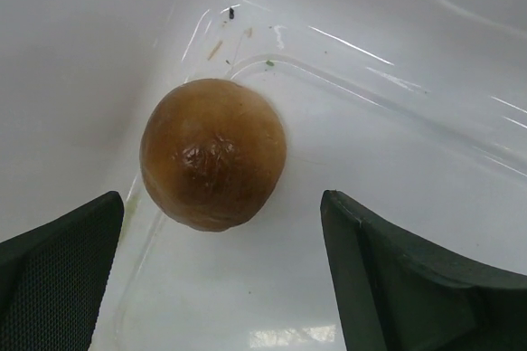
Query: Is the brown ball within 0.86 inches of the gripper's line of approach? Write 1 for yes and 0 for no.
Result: 1
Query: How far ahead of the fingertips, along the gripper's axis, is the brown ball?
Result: About 1.1 inches.
